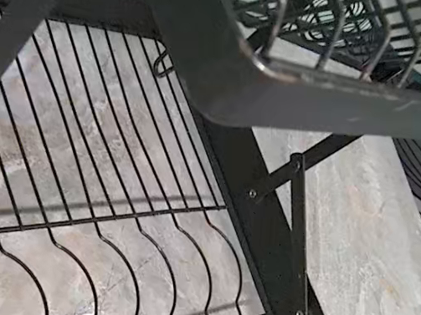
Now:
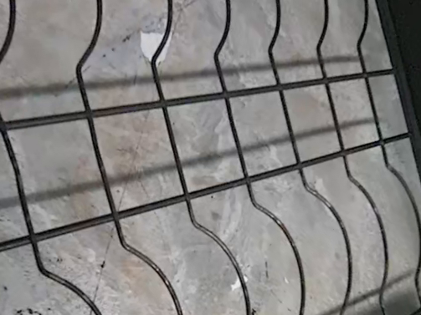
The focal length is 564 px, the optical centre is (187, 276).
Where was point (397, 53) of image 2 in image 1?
[266, 299]
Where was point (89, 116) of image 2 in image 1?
out of view
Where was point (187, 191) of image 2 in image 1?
out of view
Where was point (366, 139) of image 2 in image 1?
out of view
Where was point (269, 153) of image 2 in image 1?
out of view
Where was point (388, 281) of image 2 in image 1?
out of view
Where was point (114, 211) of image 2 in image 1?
out of view
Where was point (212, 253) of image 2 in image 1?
out of view
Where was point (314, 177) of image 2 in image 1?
out of view
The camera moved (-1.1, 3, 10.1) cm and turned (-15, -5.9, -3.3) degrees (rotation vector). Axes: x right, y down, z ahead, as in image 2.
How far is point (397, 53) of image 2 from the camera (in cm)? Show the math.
Match in image 1: (266, 299)
Lens distortion: small, but non-square pixels can throw off triangulation
Depth by eye: about 31.7 cm
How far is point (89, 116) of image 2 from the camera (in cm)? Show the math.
Match in image 1: out of view, so can't triangulate
Depth by eye: about 22.8 cm
